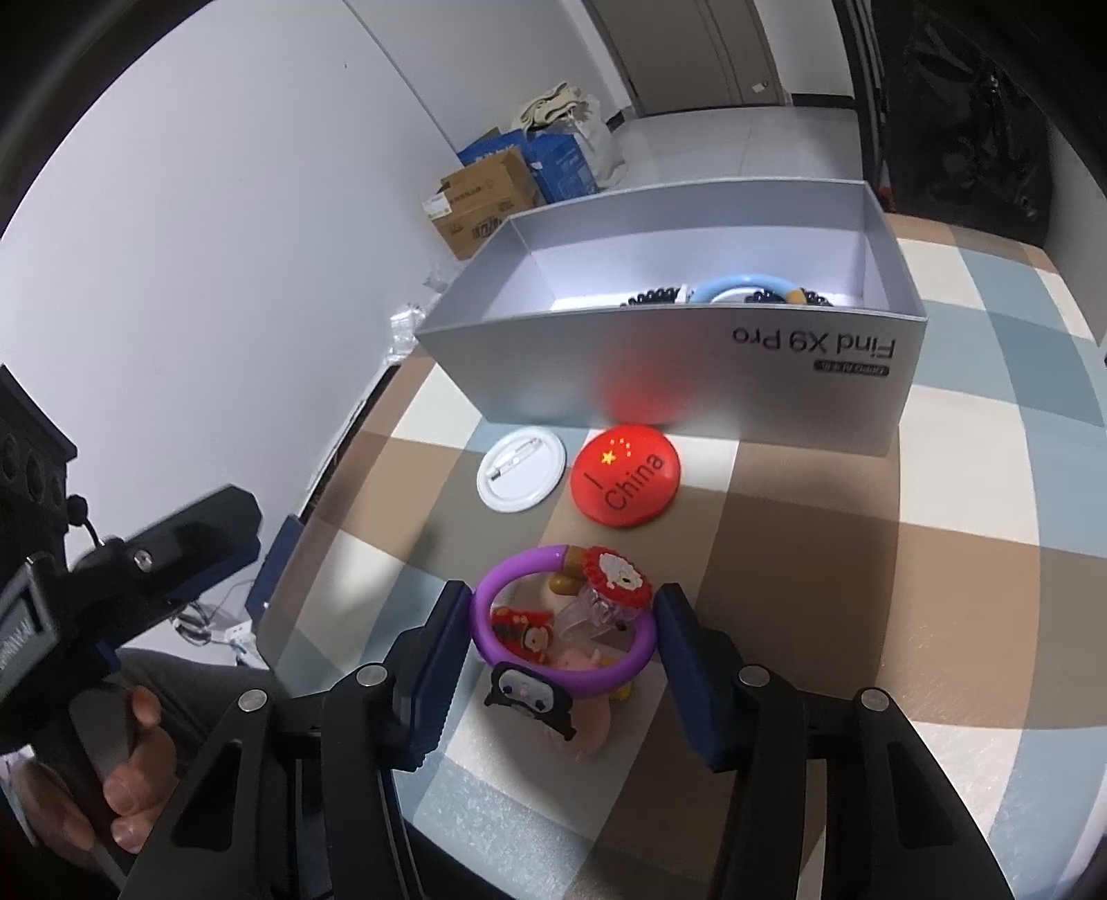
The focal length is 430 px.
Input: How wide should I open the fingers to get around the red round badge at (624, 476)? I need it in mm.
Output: 42 millimetres
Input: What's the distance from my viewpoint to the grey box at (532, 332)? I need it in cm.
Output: Estimated at 13.9 centimetres.
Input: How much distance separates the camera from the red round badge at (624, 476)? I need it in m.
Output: Looks like 0.156 metres.
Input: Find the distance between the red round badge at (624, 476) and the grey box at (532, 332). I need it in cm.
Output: Around 6.1 centimetres, point to point.
